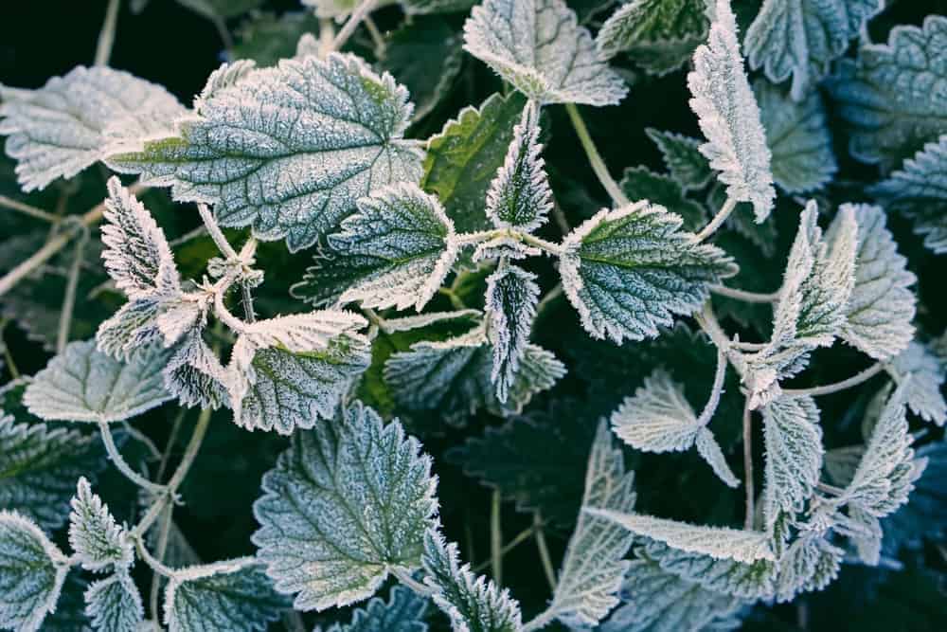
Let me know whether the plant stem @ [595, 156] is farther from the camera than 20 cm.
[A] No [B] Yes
B
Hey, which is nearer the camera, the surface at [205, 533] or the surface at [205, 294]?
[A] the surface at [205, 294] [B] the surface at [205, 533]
A
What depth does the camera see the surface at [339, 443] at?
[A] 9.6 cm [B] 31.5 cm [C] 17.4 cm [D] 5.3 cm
B
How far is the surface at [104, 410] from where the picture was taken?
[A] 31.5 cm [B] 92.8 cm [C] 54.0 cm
A
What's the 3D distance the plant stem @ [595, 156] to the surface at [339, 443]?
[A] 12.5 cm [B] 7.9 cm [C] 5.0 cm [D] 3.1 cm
B
